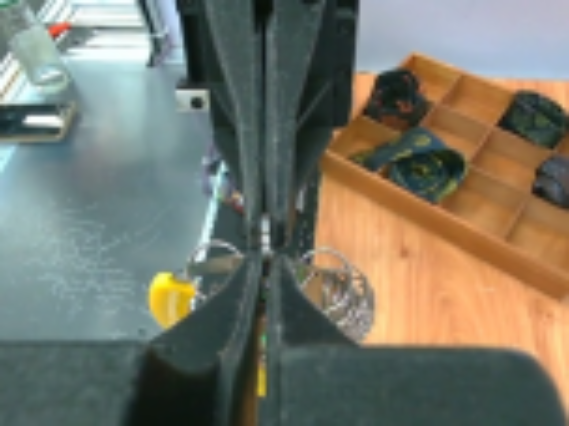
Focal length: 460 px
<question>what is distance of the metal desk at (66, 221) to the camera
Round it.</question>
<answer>64 cm</answer>
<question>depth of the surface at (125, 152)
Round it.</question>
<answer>71 cm</answer>
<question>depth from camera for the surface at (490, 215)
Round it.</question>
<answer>60 cm</answer>
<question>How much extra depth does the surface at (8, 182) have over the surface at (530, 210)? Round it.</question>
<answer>11 cm</answer>
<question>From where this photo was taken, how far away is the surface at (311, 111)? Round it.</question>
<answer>17 cm</answer>
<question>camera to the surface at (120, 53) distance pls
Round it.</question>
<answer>85 cm</answer>
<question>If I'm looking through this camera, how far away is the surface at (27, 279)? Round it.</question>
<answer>60 cm</answer>
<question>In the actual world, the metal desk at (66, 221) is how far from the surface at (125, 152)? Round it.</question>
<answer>14 cm</answer>
